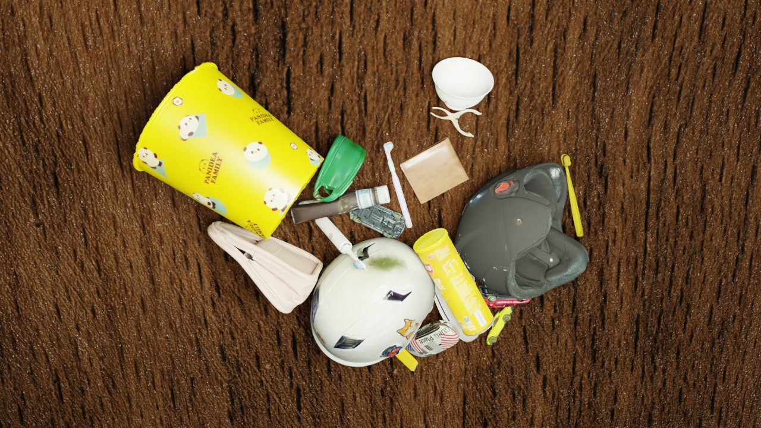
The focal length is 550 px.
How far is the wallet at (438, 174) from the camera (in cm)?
113.3
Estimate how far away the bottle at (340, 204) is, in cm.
109.4
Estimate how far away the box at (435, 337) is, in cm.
118.5
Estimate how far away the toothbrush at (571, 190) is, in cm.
117.6
